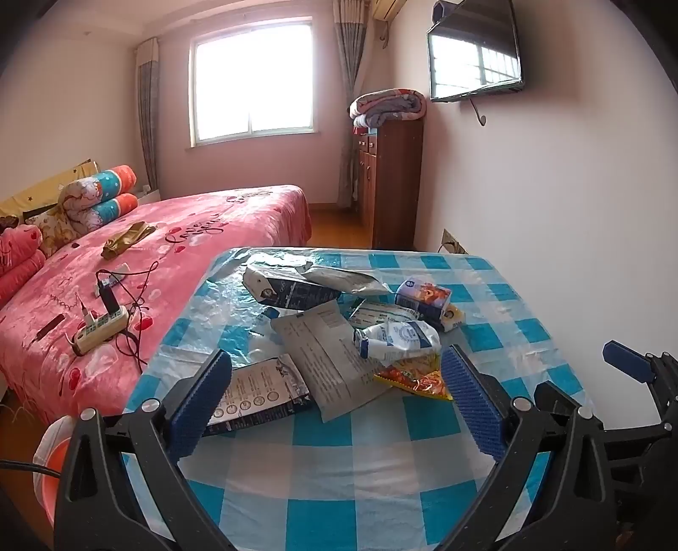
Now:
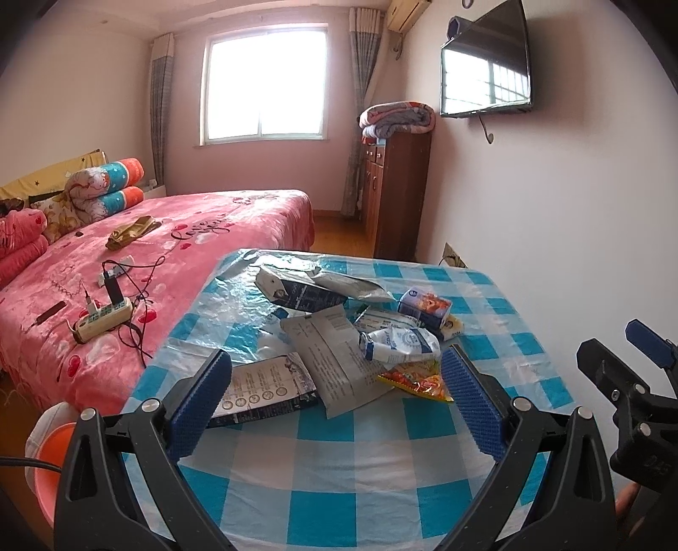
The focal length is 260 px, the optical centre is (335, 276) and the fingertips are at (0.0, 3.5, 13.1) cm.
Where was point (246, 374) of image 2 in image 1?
[237, 380]
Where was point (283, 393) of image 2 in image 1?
[274, 398]
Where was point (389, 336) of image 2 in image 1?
[385, 332]
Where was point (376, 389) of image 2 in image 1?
[373, 389]
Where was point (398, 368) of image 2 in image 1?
[396, 365]
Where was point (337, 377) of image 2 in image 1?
[331, 377]
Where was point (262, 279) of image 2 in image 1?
[248, 279]
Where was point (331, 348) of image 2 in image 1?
[324, 347]
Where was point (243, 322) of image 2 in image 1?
[234, 324]
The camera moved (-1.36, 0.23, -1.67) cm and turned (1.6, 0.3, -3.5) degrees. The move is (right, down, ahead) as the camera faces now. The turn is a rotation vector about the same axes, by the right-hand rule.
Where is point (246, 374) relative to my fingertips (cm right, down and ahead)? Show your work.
Same point in image 1: (237, 380)
Lens distortion: too large to triangulate
Estimated depth ~ 24.8 cm
Right of the camera ~ -9.3 cm
Down from the camera ~ 10.3 cm
From the fingertips = (right, down, depth) - fingertips = (-9.3, 10.3, 24.8) - (0.0, 3.5, 13.1) = (-9.3, 6.8, 11.7) cm
Between the fingers? no
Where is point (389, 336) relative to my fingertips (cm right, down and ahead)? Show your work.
Same point in image 1: (385, 332)
Lens distortion: small
With the camera's turn undone = (385, 332) rotated by (-1.6, -0.3, 3.5) degrees = (380, 343)
Parallax in x = 380 - 389 = -9 px, too small to triangulate
Estimated depth ~ 29.2 cm
Right of the camera ~ 6.3 cm
Down from the camera ~ 7.0 cm
From the fingertips = (right, down, depth) - fingertips = (6.3, 7.0, 29.2) - (0.0, 3.5, 13.1) = (6.3, 3.5, 16.1) cm
Between the fingers? no
